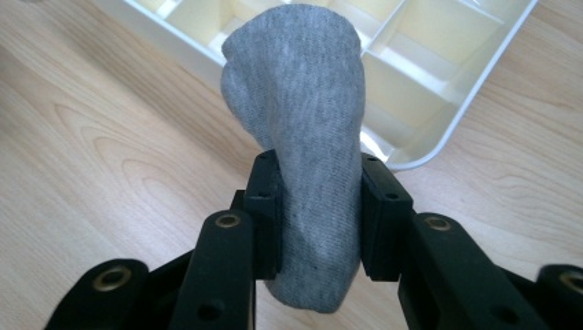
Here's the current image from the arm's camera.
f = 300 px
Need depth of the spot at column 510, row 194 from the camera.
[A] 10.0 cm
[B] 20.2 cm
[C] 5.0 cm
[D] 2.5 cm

B

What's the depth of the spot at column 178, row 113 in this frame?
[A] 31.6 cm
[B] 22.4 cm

B

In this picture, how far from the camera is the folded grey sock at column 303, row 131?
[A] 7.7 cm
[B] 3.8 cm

A

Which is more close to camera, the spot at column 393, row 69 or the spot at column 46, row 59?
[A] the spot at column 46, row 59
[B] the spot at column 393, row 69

B

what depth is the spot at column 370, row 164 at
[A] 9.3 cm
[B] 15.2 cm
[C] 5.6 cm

A

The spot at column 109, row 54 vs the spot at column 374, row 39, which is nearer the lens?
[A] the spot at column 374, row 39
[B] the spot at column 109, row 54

A

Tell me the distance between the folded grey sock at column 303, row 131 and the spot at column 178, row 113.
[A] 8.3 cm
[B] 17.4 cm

B

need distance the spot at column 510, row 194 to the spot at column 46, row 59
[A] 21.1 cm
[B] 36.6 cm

B

